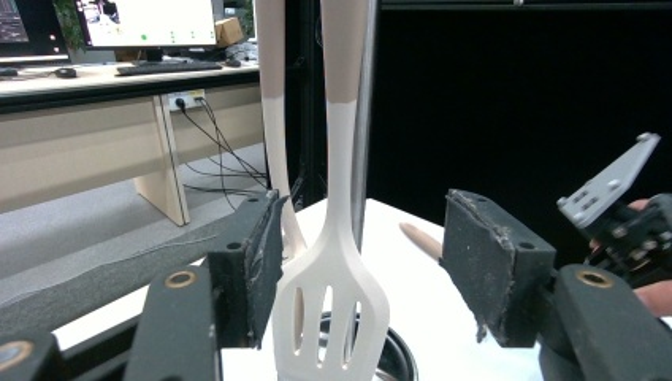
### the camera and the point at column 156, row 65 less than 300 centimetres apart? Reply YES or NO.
YES

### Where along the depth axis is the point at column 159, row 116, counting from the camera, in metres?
1.438 metres

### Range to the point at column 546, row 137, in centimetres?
100.0 centimetres

